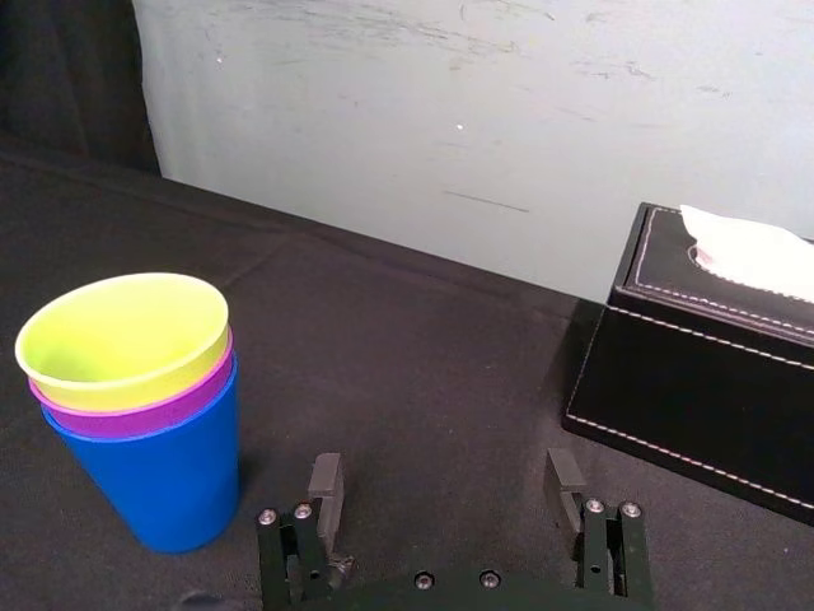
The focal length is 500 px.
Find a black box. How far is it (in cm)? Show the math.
Position in the image: (696, 378)
Edges: (684, 474), (756, 289)
Size in pixels = √((756 − 684)² + (474 − 289)²) = 199 px
Physical size ≈ 10.1 cm
Distance from the camera = focal length × physical size ÷ size in pixels = 500 × 10.1 ÷ 199 = 25.4 cm
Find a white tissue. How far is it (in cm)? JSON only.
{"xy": [758, 255], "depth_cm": 24.6}
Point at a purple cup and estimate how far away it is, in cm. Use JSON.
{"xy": [140, 420], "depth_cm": 15.4}
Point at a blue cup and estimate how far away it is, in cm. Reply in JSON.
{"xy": [168, 480], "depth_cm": 17.5}
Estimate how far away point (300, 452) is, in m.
0.258
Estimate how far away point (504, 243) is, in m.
0.690
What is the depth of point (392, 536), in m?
0.224
